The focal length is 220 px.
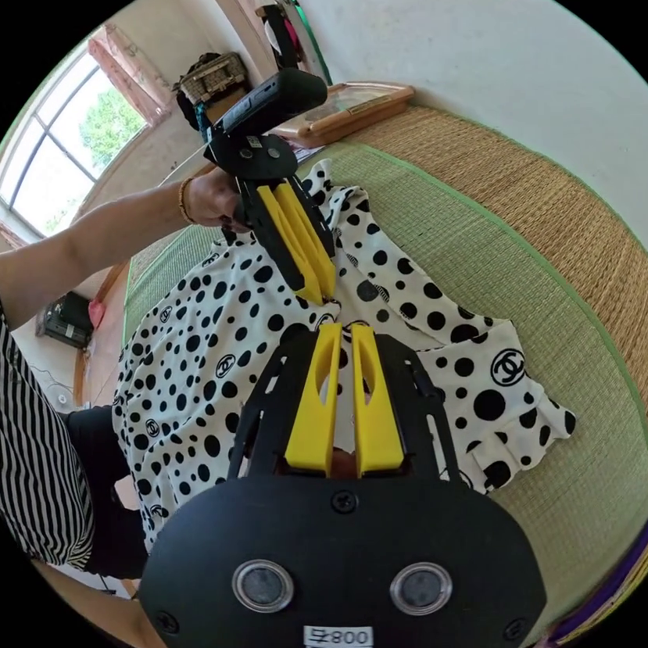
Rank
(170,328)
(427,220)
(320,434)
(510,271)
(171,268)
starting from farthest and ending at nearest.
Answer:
1. (171,268)
2. (170,328)
3. (427,220)
4. (510,271)
5. (320,434)

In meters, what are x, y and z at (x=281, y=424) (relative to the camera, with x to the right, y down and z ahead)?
(-0.015, 0.034, 0.069)

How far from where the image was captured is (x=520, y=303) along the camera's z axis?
17.2 cm

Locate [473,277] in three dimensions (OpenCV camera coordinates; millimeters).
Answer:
(164, -54, 203)

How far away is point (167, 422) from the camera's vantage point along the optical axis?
0.921 ft

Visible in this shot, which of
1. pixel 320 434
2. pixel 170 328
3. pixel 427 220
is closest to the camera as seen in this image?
pixel 320 434

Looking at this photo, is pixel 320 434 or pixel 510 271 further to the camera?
pixel 510 271

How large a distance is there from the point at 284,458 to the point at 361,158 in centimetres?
47.2

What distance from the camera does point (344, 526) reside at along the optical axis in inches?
1.45

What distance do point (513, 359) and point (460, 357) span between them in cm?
5.2

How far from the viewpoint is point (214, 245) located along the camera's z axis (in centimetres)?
37.4

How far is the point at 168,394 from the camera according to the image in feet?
0.996

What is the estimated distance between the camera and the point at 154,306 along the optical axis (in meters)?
0.423

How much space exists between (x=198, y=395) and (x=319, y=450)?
287 millimetres

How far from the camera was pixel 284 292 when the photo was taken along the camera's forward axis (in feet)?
0.931

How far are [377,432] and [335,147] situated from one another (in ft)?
1.799

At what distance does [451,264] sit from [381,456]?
231 millimetres

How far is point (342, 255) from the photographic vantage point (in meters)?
0.269

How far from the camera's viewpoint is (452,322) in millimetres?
190

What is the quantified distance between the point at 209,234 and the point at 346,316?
0.407 m

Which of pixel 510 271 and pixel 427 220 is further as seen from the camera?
pixel 427 220

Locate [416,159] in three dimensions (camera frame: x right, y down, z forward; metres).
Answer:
(0.156, -0.297, 0.301)

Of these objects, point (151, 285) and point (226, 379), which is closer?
point (226, 379)
